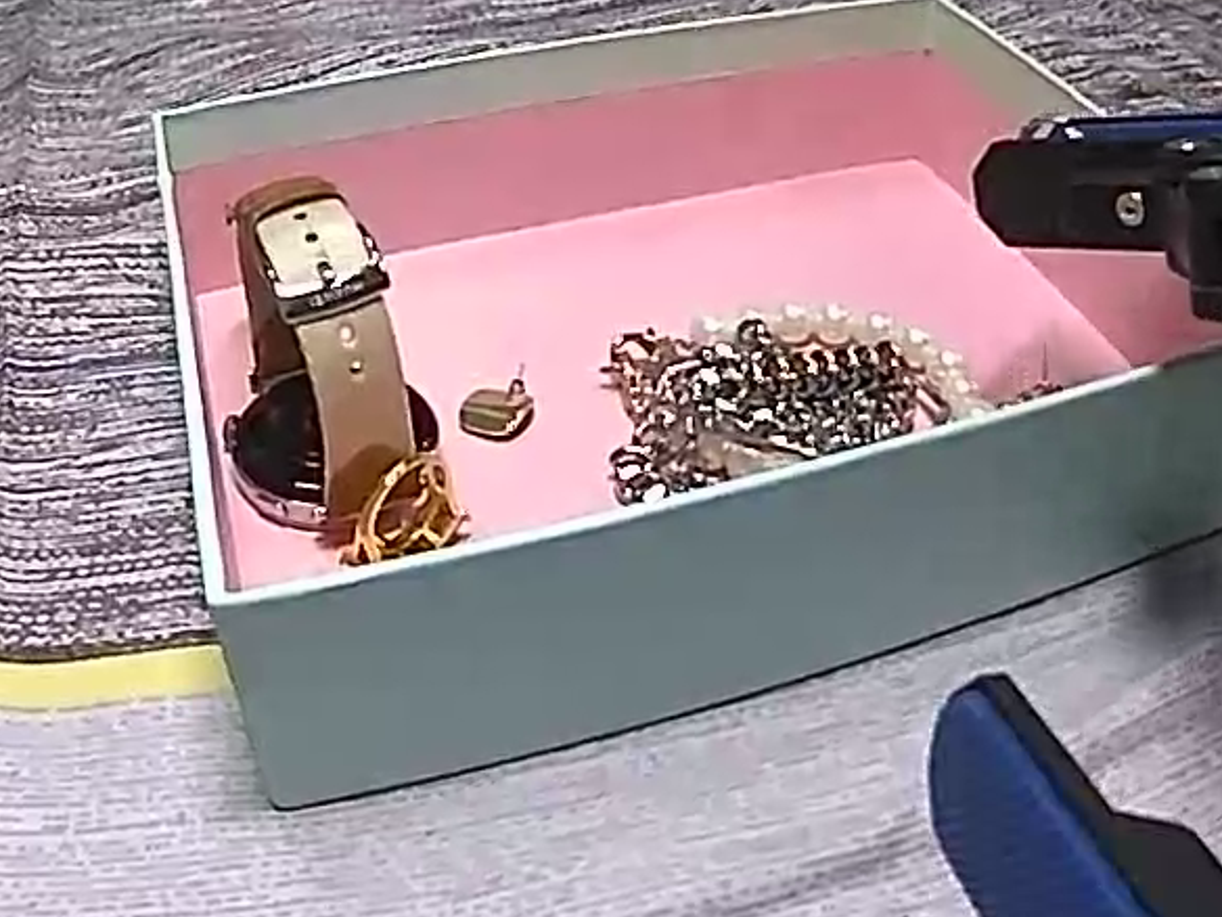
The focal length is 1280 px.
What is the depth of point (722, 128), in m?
0.31
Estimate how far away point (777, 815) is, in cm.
17.9
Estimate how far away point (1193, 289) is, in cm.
13.0
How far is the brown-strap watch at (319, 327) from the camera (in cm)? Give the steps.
True size ≈ 6.2 cm
Endpoints: (294, 179), (354, 521)
Size in the image = sqrt((354 - 294)^2 + (521 - 179)^2) = 347 px
Distance from the camera = focal length * true size / size in the image = 1280 * 6.2 / 347 = 22.9 cm
